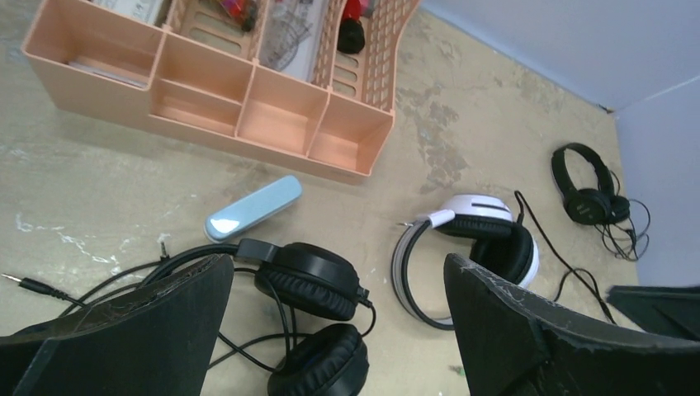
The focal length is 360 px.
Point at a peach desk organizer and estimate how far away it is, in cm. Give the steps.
Pixel: (212, 101)
Endpoints: (48, 91), (394, 91)
Span in the image = 394 - 48 = 346 px
True span ≈ 34.3 cm
Depth = focal length · true span / span in the image = 360 · 34.3 / 346 = 35.7 cm
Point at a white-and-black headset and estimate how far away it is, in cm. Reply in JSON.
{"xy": [475, 216], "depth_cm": 44.7}
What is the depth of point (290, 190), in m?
0.375
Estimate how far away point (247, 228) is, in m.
0.374
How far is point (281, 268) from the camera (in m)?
0.322
